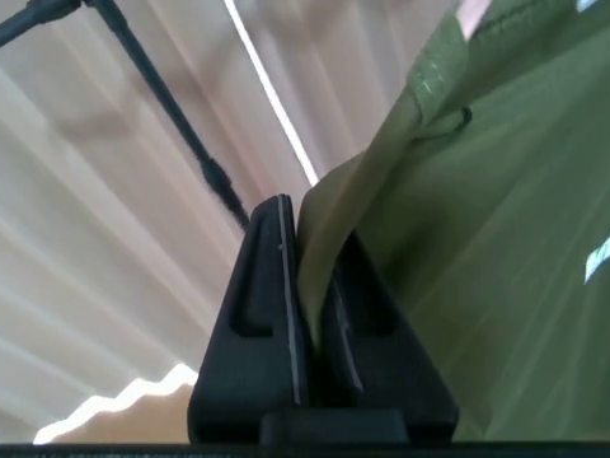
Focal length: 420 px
How far does the camera sit from pixel [128, 372] in inches? 47.3
Estimate depth: pixel [172, 393]. Report lengths in inches. 52.3
Find the depth of pixel [0, 101]. Report lengths in inches. 24.8
Determine whether pixel [234, 135] is located at a distance greater than 70 in from the camera. Nope
How far away does pixel [353, 46] sit from the point where this was shot in inches? 28.7
Report the depth value at pixel [149, 402]. Report lengths in inches. 52.3
what depth is pixel [176, 197] at
Report lengths in inches. 32.9
What is the direct line distance between pixel [128, 372] and pixel [353, 46] in inches? 42.7
